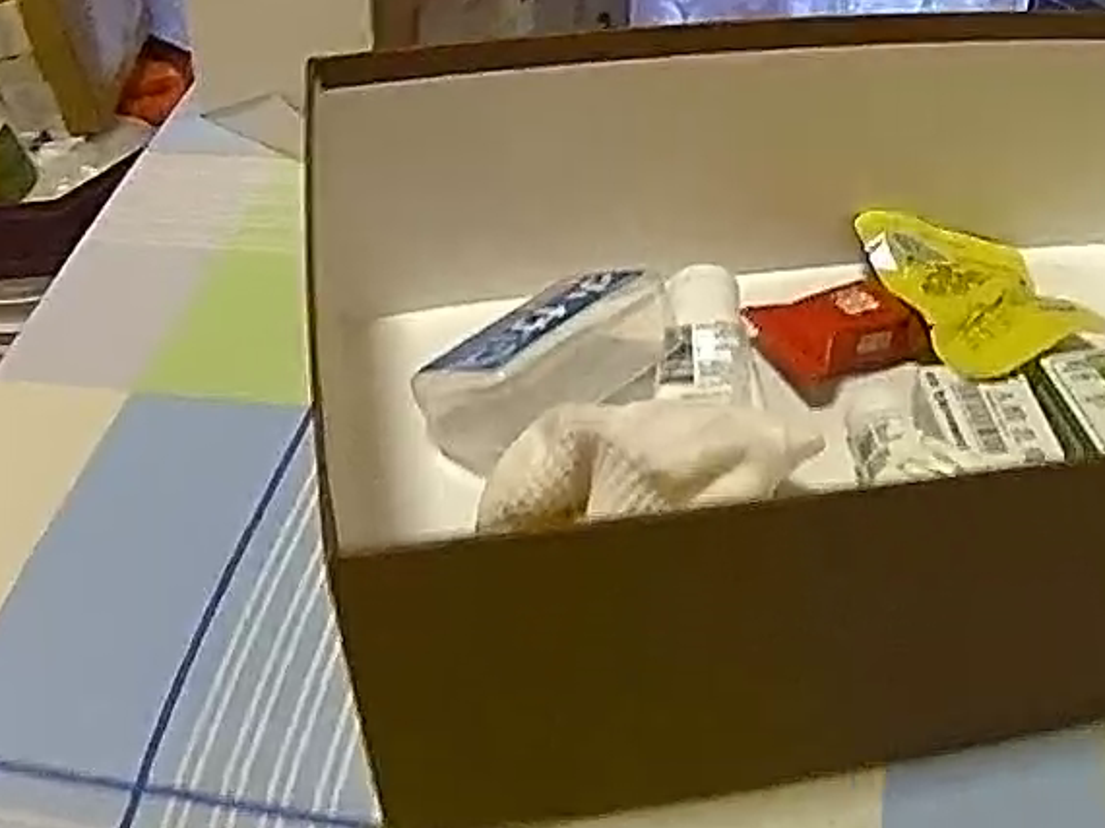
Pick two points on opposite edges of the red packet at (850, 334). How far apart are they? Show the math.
Actual size ~ 6.0 cm
Edge pixels: (764, 356), (919, 318)
Apparent size = sqrt((919 - 764)**2 + (356 - 318)**2) = 160 px
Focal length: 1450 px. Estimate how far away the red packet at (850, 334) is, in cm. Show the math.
Distance from the camera = focal length * actual size / apparent size = 1450 * 6.0 / 160 = 54.4 cm
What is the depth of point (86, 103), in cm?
102.4
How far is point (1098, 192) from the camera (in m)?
0.598
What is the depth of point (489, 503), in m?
0.430
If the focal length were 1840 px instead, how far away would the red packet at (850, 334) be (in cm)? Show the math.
Distance from the camera = focal length * actual size / apparent size = 1840 * 6.0 / 160 = 69.0 cm
